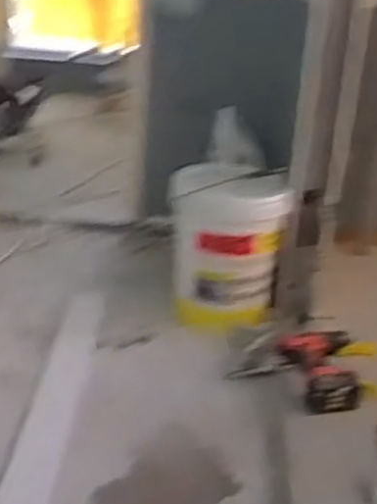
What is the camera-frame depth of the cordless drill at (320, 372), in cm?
162.9
